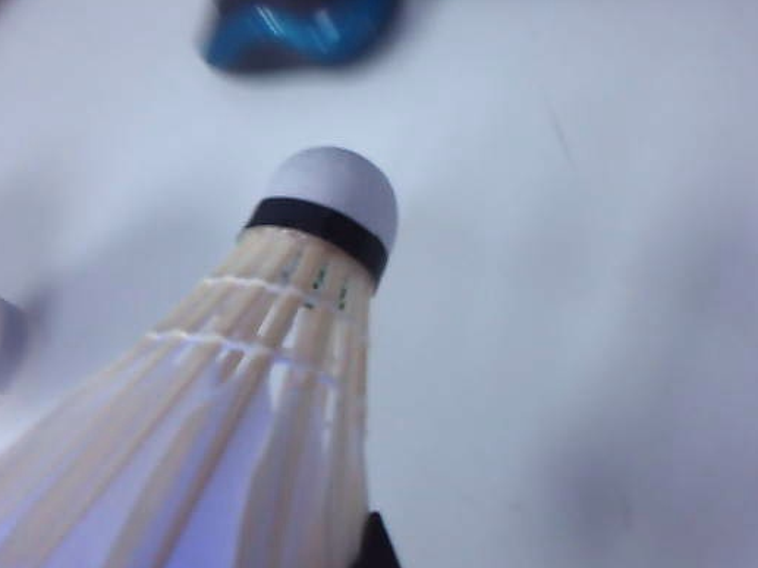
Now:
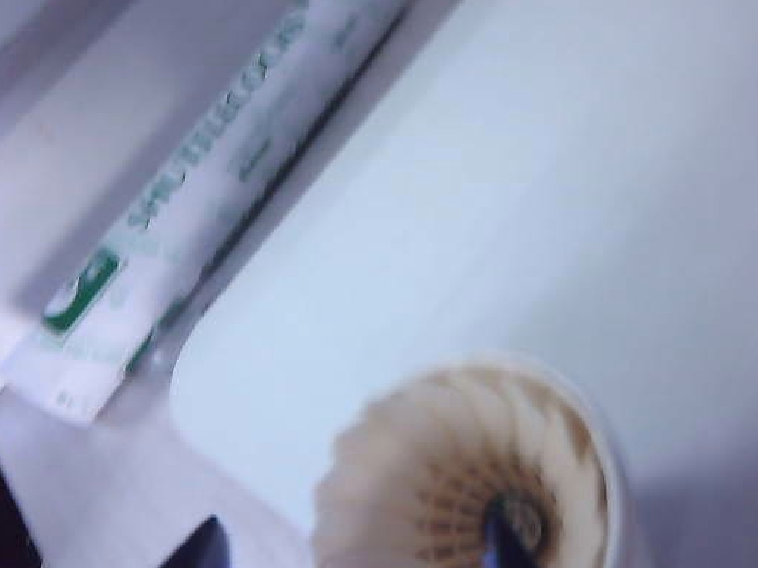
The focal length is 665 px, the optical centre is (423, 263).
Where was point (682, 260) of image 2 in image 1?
[128, 171]
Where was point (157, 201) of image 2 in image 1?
out of view
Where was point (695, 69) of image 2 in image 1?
[158, 31]
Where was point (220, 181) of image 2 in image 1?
out of view
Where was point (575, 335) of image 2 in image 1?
[47, 250]
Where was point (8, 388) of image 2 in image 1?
out of view
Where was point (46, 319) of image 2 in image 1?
out of view
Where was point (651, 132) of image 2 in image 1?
[123, 84]
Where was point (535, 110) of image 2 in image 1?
[45, 87]
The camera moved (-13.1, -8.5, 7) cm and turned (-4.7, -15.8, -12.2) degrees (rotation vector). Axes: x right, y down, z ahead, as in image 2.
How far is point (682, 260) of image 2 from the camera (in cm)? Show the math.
Match in image 1: (128, 171)
Lens distortion: small
Corrected for the turn = (128, 171) rotated by (4.7, 15.8, 12.2) degrees = (353, 85)
Shift in x = 353 − 682 = -329 px
Pixels from centre = 353 − 423 = -70 px
Depth = (focal length × move right − pixels from centre × move ahead) / shift = (665 × (-13.1) − (-70) × 7) / (-329) = (-8711.5 − (-490)) / (-329) = -8221.5 / (-329) = 25.0 cm
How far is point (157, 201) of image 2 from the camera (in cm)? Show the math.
Match in image 1: out of view, so can't triangulate
Depth by eye ≈ 44.7 cm
